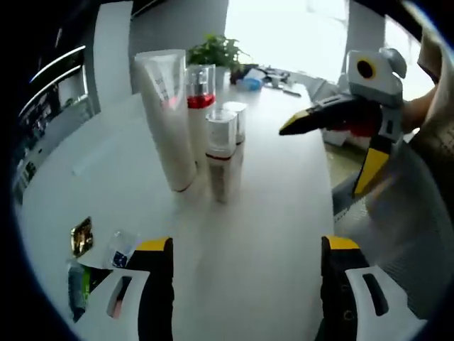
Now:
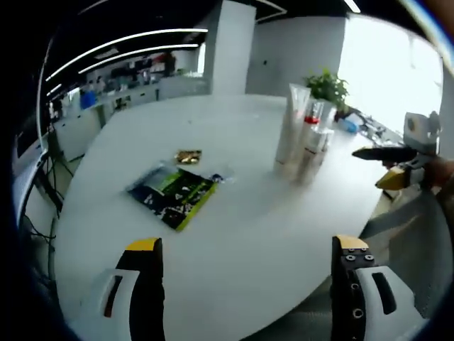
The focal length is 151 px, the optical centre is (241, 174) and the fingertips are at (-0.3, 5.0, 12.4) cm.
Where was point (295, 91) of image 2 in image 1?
[151, 67]
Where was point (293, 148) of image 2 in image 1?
[188, 161]
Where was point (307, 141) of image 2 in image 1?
[207, 142]
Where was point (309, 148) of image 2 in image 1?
[215, 153]
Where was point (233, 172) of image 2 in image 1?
[133, 237]
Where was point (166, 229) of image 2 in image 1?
out of view
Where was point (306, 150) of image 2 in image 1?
[211, 157]
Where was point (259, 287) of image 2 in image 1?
out of view
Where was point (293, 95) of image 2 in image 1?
[149, 75]
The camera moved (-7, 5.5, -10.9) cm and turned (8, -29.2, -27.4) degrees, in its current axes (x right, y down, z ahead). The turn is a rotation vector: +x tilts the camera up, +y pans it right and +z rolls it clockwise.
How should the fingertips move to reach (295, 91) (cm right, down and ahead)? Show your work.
In image 1: (151, 67)
Lens distortion: too large to triangulate
Estimated depth ≈ 21.1 cm
Right of the camera ≈ 8.9 cm
Down from the camera ≈ -13.7 cm
Offset = (right, down, depth) - fingertips = (8.9, -13.7, 21.1) - (-0.3, 5.0, 12.4) = (9.2, -18.7, 8.7) cm
Between the fingers? no
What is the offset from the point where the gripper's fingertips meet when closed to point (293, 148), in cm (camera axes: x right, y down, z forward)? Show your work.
In image 1: (188, 161)
Lens distortion: small
Corrected for the turn = (188, 161) rotated by (-8, 29.2, 27.4) degrees = (271, 178)
Parallax in y = 178 - 148 = 30 px
Pixels from centre = 178 - 174 = 4 px
Depth = (focal length * move down - pixels from centre * move ahead) / parallax = (151 * 5.5 - 4 * (-10.9)) / 30 = (830.5 - (-43.6)) / 30 = 874.1 / 30 = 29.1 cm
Right of the camera ≈ 10.6 cm
Down from the camera ≈ -5.4 cm
Offset = (right, down, depth) - fingertips = (10.6, -5.4, 29.1) - (-0.3, 5.0, 12.4) = (10.9, -10.4, 16.7) cm
Between the fingers? no
